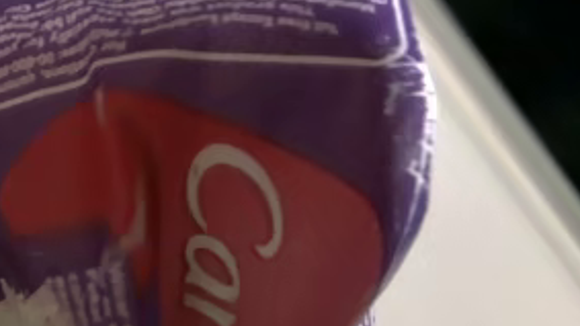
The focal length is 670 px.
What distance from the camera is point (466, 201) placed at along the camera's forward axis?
60.4 centimetres

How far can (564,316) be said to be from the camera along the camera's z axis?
2.055 feet

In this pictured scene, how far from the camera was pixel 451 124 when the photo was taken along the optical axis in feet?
1.881

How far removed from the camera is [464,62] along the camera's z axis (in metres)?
0.551

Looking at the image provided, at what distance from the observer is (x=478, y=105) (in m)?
0.561

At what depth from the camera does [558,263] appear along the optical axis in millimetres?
601
